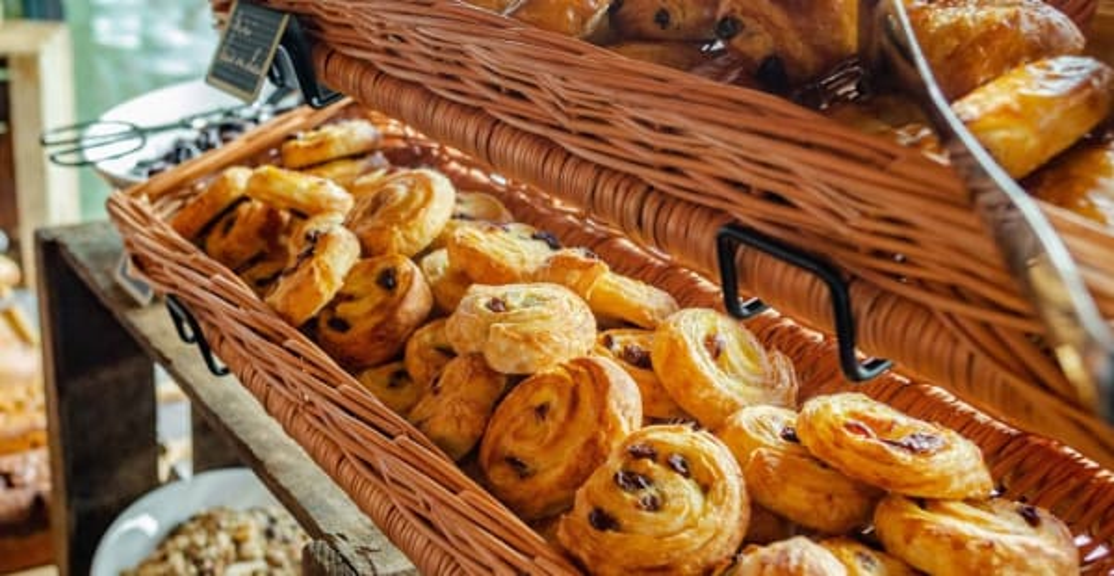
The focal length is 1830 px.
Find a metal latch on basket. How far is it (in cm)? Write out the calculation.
Position in the image: (806, 264)
Opposite edges: (717, 233), (890, 366)
Apparent size = sqrt((890 - 717)^2 + (366 - 233)^2) = 218 px
Real size ≈ 9.7 cm
Depth = focal length * real size / apparent size = 1830 * 9.7 / 218 = 81.4 cm
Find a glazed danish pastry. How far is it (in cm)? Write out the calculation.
Position in the image: (892, 448)
Opposite edges: (799, 415), (992, 484)
Apparent size = sqrt((992 - 799)^2 + (484 - 415)^2) = 205 px
Real size ≈ 9.9 cm
Depth = focal length * real size / apparent size = 1830 * 9.9 / 205 = 88.4 cm
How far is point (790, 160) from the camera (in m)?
0.79
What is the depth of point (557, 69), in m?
0.91
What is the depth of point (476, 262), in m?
1.16
